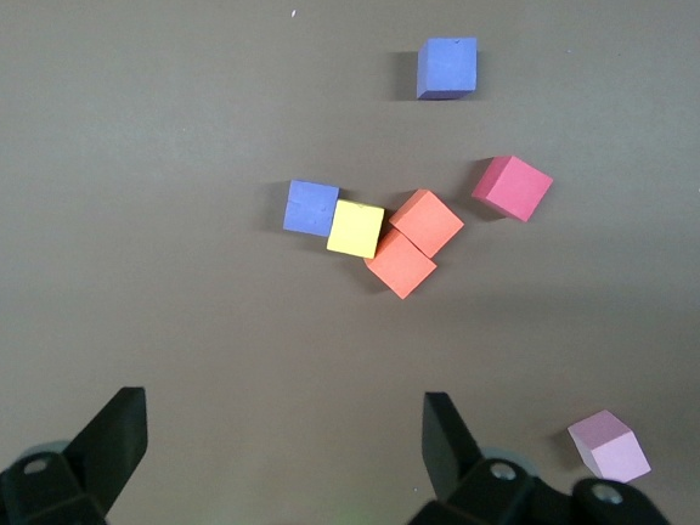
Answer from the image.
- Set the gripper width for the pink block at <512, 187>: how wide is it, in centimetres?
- About 7.4 centimetres.
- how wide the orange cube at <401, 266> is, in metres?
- About 0.071 metres across.
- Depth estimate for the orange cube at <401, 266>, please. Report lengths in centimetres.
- 58.6 centimetres or so.
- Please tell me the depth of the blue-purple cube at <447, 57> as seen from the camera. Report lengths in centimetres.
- That's 55.3 centimetres.
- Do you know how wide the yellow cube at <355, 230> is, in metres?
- roughly 0.058 metres
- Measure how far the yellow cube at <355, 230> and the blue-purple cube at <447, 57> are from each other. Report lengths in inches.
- approx 9.1 inches
